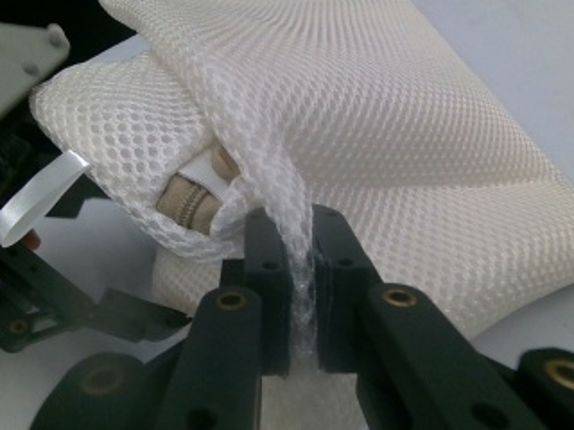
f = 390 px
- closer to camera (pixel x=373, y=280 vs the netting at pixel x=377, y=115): pixel x=373, y=280
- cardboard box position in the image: not in frame
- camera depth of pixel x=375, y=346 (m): 0.067
